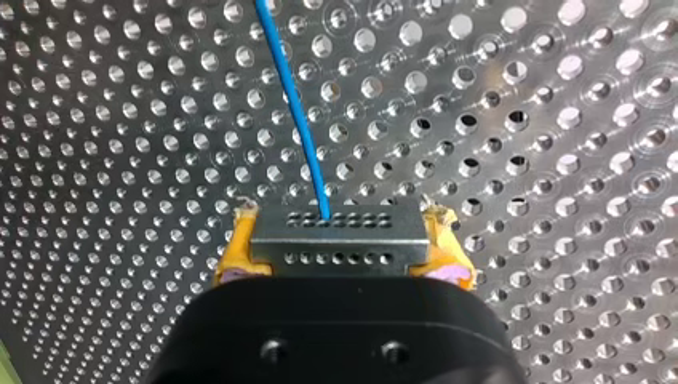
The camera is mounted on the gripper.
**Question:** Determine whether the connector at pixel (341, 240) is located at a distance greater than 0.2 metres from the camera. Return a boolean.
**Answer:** false

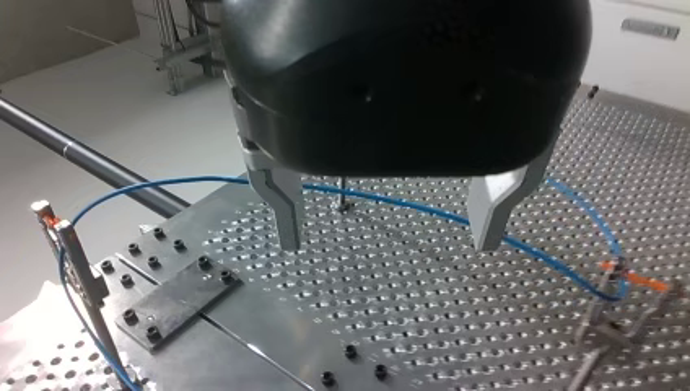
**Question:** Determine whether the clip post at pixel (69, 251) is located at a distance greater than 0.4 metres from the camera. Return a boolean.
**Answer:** false

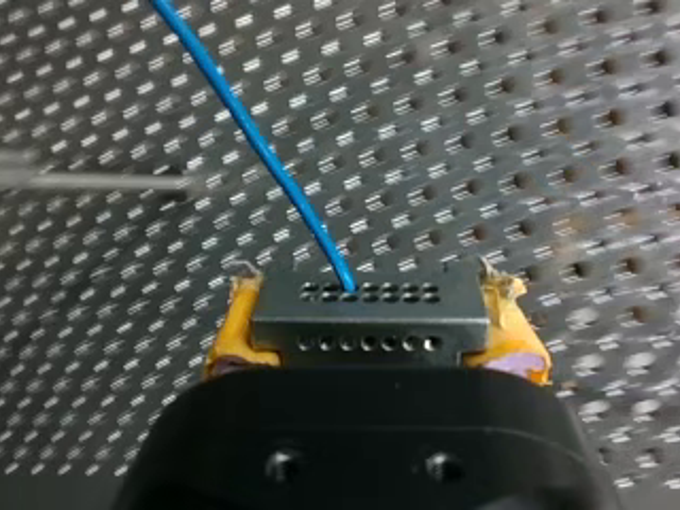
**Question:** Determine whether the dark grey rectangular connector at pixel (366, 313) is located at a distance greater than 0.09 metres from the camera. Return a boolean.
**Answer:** true

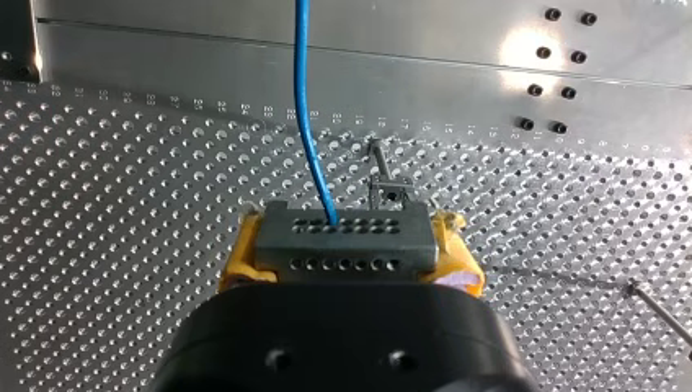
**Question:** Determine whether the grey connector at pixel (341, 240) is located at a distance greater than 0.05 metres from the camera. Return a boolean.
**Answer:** true

